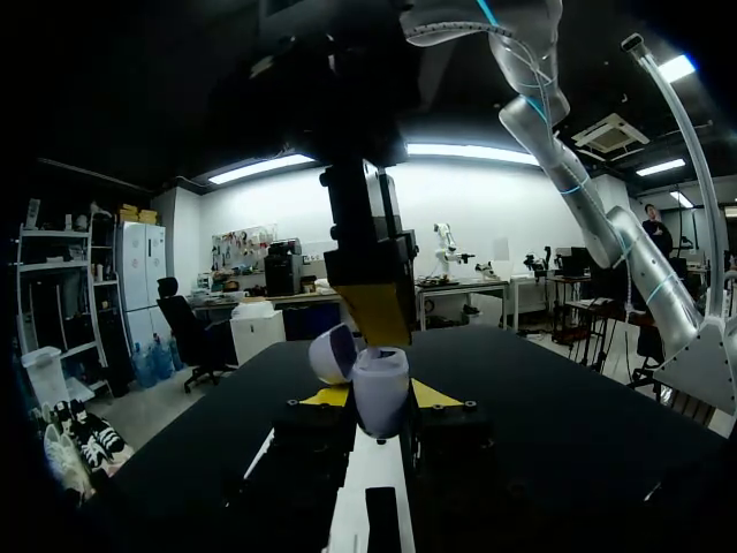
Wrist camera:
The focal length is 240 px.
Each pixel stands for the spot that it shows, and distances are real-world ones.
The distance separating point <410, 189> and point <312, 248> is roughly 153 cm.
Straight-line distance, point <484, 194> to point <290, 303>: 300 cm.
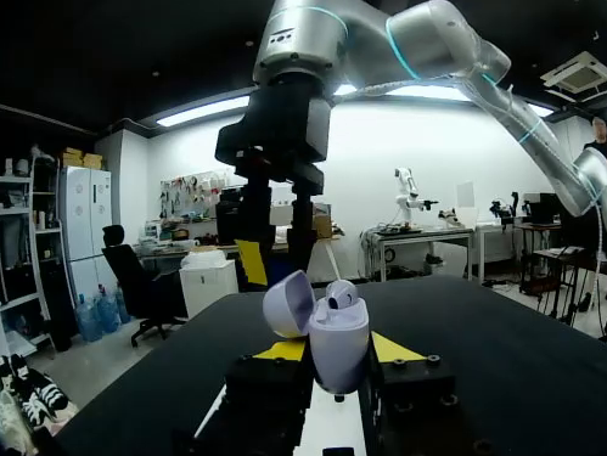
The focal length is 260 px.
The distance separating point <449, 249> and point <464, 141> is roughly 156 cm.
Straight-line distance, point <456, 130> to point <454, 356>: 357 cm.
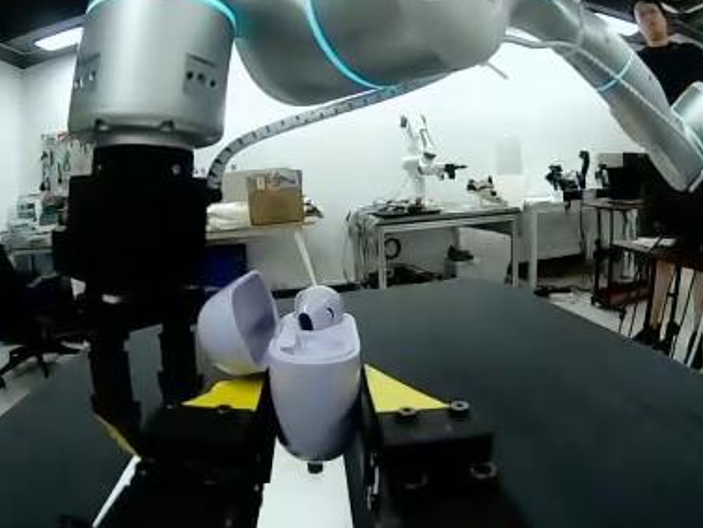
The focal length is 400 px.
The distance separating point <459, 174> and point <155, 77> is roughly 319 cm.
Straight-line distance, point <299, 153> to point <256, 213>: 83 cm.
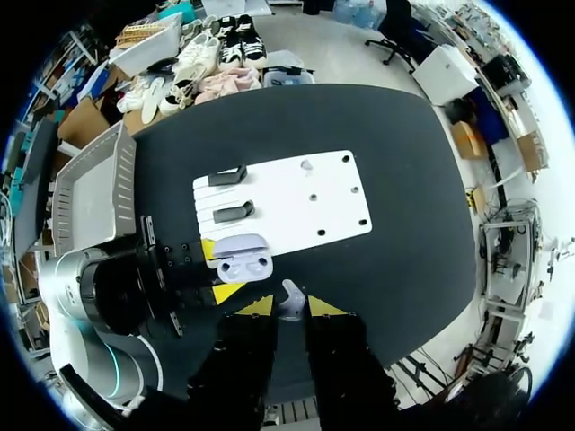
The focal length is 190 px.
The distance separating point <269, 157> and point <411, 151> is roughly 33 cm.
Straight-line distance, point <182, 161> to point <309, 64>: 158 cm.
